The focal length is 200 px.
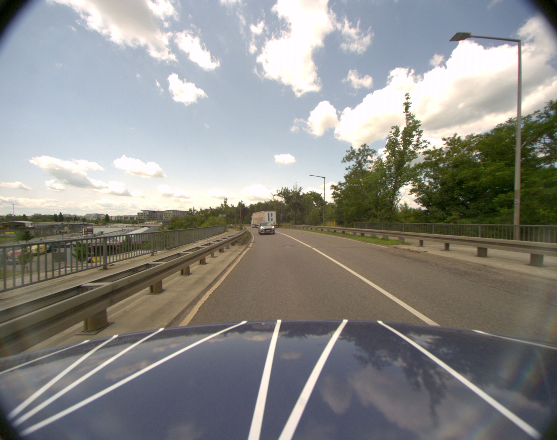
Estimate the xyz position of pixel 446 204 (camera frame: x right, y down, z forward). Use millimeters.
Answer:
(12305, -1322, 14407)

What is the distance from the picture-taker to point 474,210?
43.1 ft

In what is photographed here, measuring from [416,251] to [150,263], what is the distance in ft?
36.3

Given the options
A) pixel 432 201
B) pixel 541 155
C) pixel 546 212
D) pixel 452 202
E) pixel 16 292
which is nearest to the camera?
pixel 16 292

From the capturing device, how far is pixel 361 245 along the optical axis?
11.9m

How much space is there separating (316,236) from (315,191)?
5190cm

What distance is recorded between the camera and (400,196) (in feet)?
49.0

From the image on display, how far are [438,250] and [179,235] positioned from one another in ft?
41.6

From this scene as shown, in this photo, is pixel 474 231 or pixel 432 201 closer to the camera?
pixel 474 231

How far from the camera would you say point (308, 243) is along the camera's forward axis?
1408cm

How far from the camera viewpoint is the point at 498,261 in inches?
248

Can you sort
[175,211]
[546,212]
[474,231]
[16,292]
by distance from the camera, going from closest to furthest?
1. [16,292]
2. [546,212]
3. [474,231]
4. [175,211]

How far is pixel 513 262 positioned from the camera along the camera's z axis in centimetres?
611

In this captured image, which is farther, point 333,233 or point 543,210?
point 333,233

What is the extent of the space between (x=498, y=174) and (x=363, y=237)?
748 centimetres

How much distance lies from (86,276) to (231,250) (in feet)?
19.2

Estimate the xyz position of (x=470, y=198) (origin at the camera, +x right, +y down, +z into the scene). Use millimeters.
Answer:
(13224, -1611, 13571)

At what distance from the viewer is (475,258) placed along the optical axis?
6.93 m

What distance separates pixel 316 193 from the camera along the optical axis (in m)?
63.3

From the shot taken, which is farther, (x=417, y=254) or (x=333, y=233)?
(x=333, y=233)

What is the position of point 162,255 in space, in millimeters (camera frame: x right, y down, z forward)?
(-5431, 1552, 9055)

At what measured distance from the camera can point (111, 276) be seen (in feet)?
18.6

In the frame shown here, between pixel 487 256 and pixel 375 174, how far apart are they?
11.5m
